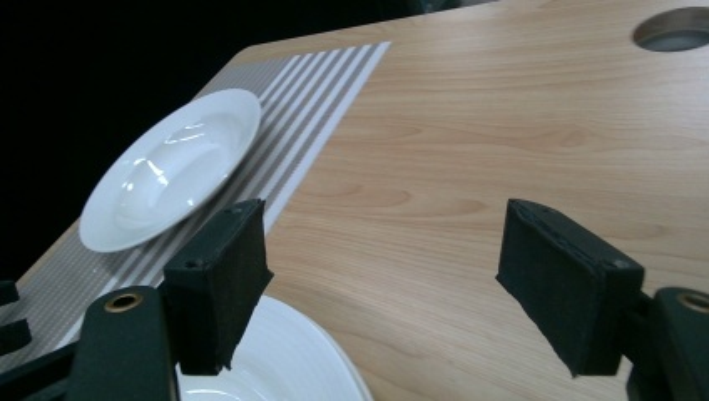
What distance separates the point at (626, 67) from the camera? Answer: Looks like 23.8 cm.
What distance separates the point at (211, 338) from the camera? Answer: Looks like 7.0 cm.
What distance separates the point at (397, 278) from the camera? Answer: Looks like 21.1 cm.
What distance separates the point at (469, 71) from the camera? Answer: Looks like 30.5 cm.
What distance separates the point at (611, 209) from the camera? Answer: Looks like 18.4 cm.
